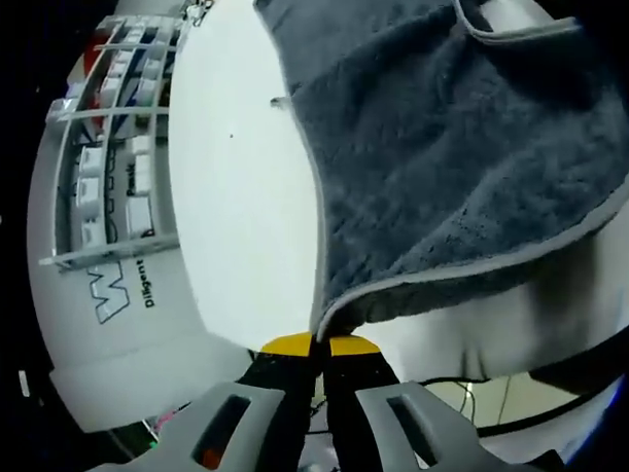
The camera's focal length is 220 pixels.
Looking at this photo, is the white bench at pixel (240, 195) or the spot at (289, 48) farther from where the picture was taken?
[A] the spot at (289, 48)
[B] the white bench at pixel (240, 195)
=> [B] the white bench at pixel (240, 195)
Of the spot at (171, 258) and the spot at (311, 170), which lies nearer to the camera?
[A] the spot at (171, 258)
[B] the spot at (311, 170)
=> [B] the spot at (311, 170)
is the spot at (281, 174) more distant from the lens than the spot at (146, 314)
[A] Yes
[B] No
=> [B] No
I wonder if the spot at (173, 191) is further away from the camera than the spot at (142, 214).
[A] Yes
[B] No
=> [B] No
